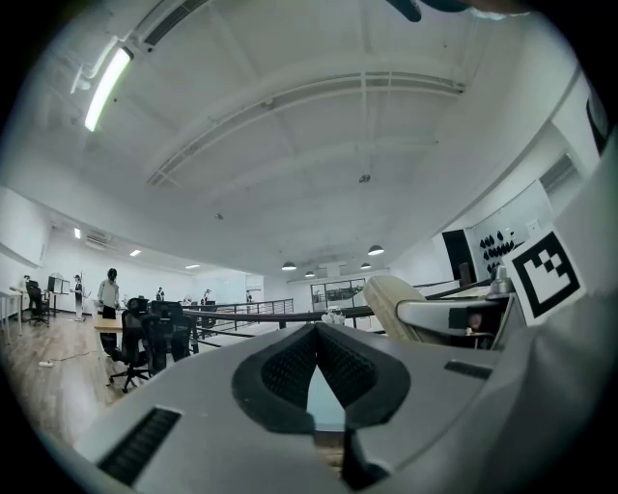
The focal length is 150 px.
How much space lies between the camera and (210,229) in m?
3.53

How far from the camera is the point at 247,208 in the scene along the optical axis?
3.63m

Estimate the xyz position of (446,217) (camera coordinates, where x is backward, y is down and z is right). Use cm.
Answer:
(-264.2, -71.9, 314.7)

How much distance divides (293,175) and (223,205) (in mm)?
1972

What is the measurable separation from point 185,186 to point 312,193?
2.94 m

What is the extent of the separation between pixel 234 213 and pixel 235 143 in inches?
83.03

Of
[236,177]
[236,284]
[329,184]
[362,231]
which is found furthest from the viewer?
[236,284]

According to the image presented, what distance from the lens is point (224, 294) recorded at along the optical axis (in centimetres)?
588.7

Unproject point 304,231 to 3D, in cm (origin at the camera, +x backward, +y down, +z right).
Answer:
(-496.3, -59.3, -23.2)

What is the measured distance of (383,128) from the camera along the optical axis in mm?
1890

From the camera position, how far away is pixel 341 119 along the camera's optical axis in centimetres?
178.8

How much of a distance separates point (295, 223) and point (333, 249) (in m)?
2.56

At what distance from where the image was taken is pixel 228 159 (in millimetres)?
2232

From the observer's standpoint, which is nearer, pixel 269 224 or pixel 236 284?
pixel 269 224

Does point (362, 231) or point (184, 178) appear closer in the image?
point (184, 178)

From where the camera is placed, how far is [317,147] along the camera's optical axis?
2269mm

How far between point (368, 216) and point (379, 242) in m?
2.17

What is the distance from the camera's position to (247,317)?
1.40 metres

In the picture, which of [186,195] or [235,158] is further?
[186,195]

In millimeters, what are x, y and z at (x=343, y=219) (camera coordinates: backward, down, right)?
(-4493, -912, 1005)

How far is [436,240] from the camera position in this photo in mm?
3405

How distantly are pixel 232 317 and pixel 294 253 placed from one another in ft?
16.36

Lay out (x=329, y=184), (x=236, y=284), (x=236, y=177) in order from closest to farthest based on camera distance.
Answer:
(x=236, y=177), (x=329, y=184), (x=236, y=284)
